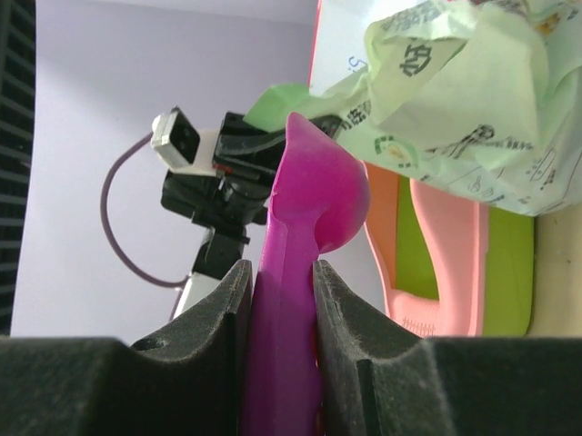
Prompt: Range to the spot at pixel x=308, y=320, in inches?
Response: Roughly 4.6 in

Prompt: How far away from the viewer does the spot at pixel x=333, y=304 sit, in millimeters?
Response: Roughly 96 mm

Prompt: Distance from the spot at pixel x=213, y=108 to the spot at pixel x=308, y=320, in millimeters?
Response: Roughly 924 mm

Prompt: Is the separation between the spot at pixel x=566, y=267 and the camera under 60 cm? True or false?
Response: True

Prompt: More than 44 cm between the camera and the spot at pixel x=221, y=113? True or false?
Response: True

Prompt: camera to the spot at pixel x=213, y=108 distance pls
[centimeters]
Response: Roughly 96.9 cm

